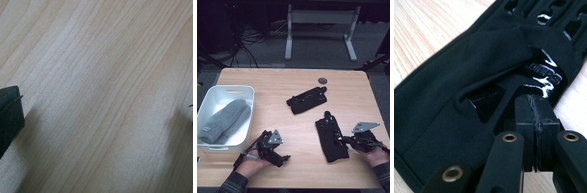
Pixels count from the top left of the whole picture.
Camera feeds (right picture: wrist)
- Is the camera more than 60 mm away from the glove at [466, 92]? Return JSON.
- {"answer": true}
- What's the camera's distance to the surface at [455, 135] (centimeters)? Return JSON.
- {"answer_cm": 10.3}
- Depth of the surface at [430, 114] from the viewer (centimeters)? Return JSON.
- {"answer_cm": 11.2}
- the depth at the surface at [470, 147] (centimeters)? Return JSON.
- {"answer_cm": 10.0}
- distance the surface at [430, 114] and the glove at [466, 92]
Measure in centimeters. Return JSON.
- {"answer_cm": 2.5}
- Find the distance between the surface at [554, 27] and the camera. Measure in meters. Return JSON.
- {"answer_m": 0.141}
